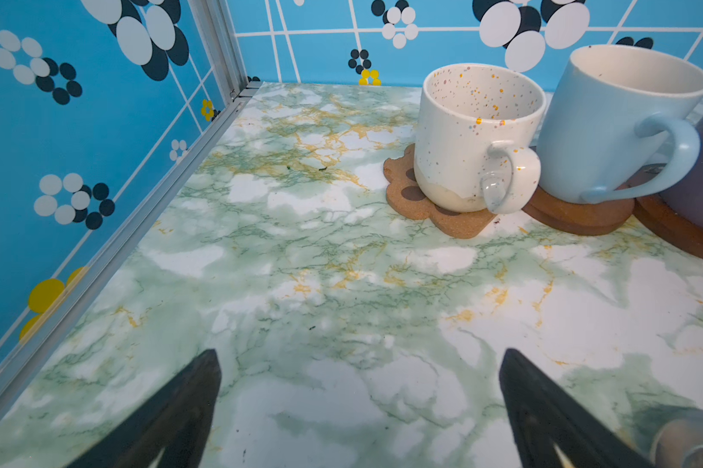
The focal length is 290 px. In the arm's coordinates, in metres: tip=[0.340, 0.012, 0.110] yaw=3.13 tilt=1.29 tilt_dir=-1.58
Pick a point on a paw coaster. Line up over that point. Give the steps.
Paw coaster: pixel (418, 200)
Spot straight below the gripper: (360, 435)
Gap right in the image ≈ 0.059 m
Gap up in the image ≈ 0.166 m
Image right, in the arm's axes = (cos(yaw), sin(yaw)) = (cos(3.13), sin(3.13)) = (-1.000, 0.012)
Image up, in the arm's axes = (-sin(yaw), cos(yaw)) = (-0.012, -1.000)
Move = gap right * image right + gap up * image up = 0.059 * (-1.000, 0.012) + 0.166 * (-0.012, -1.000) = (-0.061, -0.165) m
New position = tip + move = (0.340, 0.012) + (-0.061, -0.165) = (0.279, -0.153) m
Distance to move = sqrt((-0.061)^2 + (-0.165)^2) = 0.176 m
Lined up already (within 0.02 m)? 0.176 >= 0.02, so no
